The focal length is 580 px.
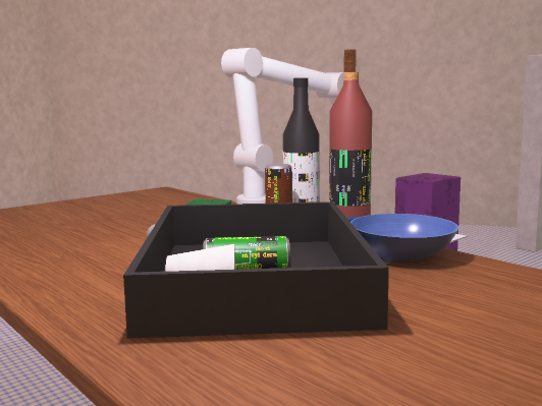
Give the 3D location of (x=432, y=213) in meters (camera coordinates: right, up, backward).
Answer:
(0.634, -0.040, -2.266)

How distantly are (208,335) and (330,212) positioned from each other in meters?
0.419

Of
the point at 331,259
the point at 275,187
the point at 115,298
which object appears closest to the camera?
the point at 115,298

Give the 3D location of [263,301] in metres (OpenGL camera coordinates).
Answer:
(-0.009, -0.113, -0.660)

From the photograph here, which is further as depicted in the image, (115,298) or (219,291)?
(115,298)

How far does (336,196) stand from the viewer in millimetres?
1196

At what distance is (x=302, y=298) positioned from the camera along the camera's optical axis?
2.170 ft

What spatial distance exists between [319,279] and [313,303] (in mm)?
30

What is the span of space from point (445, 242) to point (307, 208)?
25.4 centimetres

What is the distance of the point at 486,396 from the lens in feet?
1.744

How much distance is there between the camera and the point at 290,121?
1180 mm

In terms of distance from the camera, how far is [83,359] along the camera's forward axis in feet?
2.012

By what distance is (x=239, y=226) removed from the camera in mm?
1041

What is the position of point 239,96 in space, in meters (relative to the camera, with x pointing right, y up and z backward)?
(-0.068, 0.236, -1.267)

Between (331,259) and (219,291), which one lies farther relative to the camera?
(331,259)

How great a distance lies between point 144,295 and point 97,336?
0.080 metres

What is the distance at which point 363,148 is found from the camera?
116.8 cm

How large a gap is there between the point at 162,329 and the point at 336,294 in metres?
0.203

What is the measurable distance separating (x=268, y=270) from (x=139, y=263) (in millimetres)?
159

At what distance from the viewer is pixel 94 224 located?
1.241 m

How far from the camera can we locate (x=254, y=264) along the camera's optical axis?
2.623ft

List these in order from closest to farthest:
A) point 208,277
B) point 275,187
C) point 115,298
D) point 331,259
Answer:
1. point 208,277
2. point 115,298
3. point 331,259
4. point 275,187
